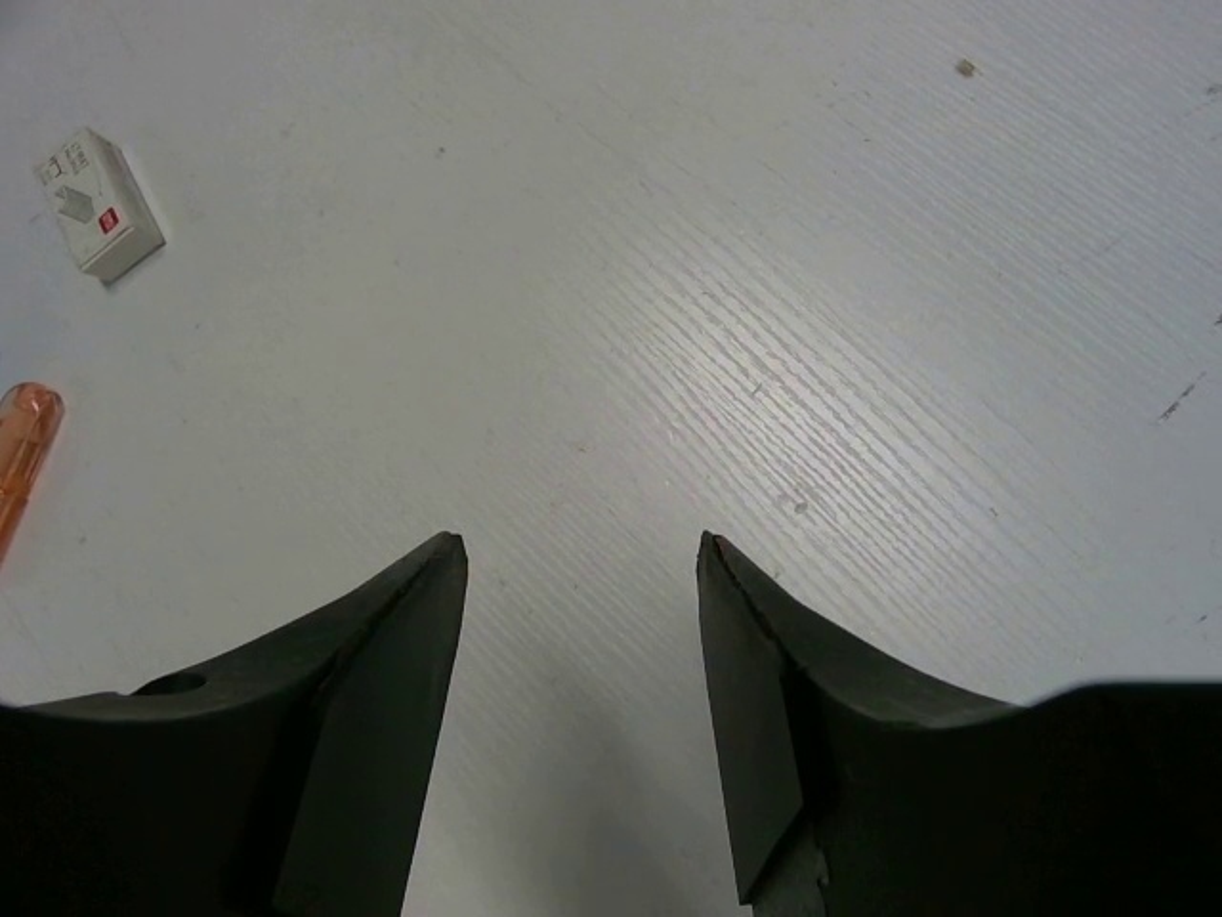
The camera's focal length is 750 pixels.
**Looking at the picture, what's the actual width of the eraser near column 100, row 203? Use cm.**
~3.3 cm

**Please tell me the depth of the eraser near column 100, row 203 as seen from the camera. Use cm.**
~29.4 cm

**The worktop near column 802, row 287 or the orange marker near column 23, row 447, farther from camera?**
the orange marker

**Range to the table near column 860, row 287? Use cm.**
~24.5 cm

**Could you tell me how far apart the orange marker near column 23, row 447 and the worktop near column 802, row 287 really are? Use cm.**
~30.6 cm

